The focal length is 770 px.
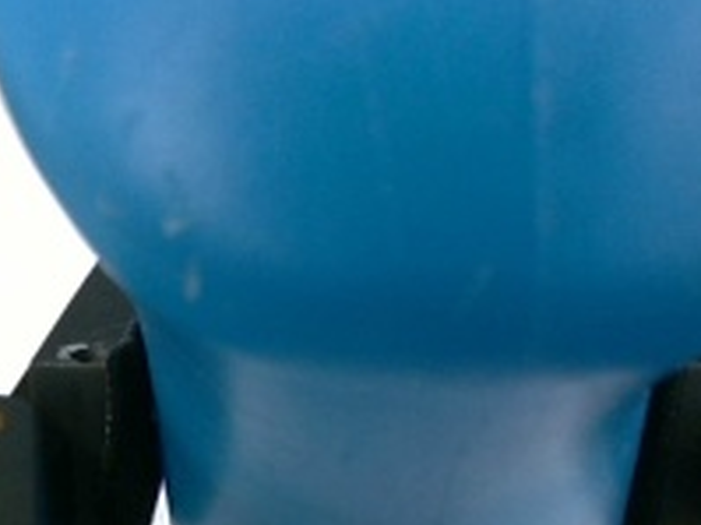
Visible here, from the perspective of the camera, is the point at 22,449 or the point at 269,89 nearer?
the point at 269,89

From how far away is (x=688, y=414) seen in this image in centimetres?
7.8

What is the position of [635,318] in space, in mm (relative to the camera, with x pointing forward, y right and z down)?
(50, 18, 3)

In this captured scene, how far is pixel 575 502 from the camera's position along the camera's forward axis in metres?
0.071

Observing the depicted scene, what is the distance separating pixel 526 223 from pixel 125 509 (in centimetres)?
5.4

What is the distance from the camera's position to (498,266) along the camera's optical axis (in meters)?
0.047

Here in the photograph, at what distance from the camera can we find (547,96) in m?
0.043

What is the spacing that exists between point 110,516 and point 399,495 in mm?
31

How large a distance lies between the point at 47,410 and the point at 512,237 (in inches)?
2.00

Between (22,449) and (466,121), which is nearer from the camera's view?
(466,121)

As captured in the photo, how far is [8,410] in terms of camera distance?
70 mm

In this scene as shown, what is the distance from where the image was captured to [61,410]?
74mm

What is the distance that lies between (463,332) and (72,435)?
0.044 metres

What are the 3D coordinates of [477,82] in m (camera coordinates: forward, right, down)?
(0.042, 0.007, -0.010)

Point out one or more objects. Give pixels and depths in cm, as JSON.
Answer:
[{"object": "bottle", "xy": [424, 177], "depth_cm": 4.4}]

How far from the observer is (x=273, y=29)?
0.133 feet

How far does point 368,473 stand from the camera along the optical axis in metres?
0.061
